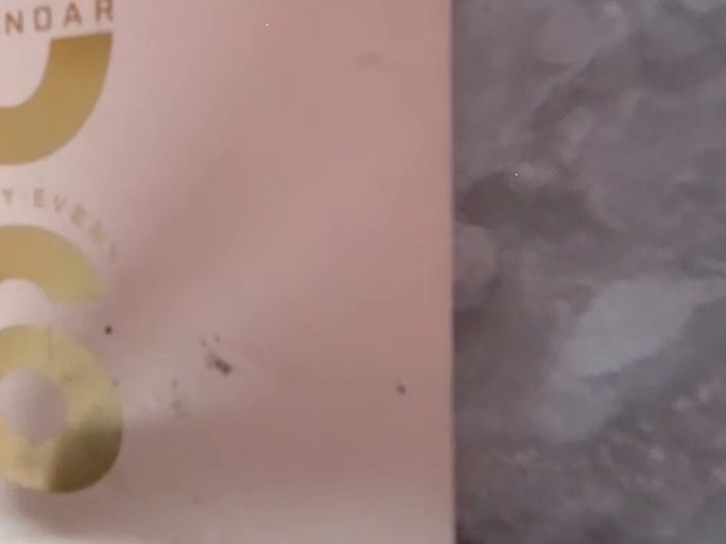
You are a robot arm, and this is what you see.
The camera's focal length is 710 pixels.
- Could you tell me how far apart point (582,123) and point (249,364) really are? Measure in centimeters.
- 4.8 cm
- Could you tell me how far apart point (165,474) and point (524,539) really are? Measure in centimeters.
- 4.8 cm
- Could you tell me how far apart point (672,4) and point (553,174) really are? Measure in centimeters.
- 2.1 cm
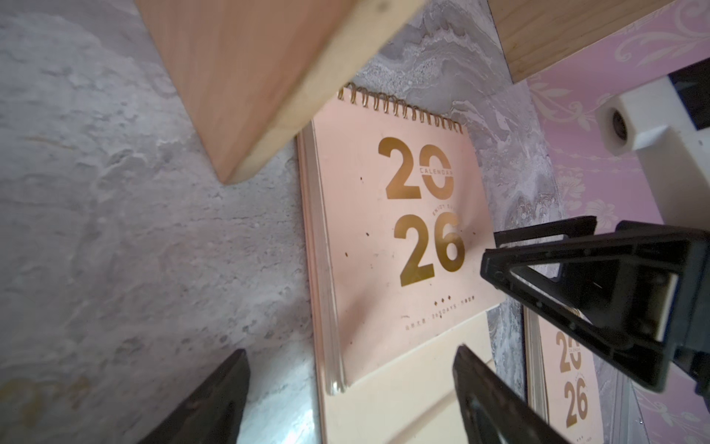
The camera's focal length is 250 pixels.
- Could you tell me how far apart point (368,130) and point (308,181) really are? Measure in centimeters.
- 4.8 cm
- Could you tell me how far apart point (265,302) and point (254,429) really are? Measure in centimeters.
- 4.5 cm
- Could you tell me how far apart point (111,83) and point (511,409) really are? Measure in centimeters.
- 15.7 cm
